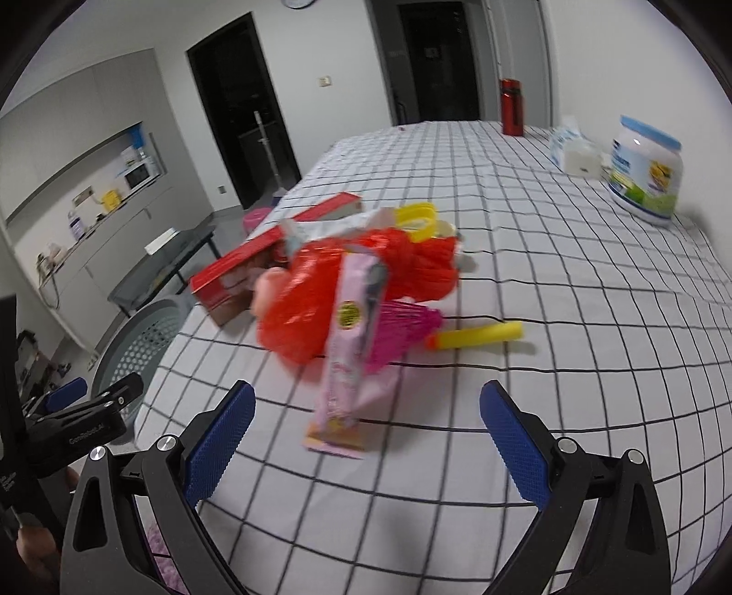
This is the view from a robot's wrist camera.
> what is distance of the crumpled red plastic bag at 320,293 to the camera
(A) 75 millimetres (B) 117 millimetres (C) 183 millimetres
(C)
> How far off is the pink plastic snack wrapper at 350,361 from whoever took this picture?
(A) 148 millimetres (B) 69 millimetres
(A)
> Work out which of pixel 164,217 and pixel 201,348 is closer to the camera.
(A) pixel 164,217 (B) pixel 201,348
(B)
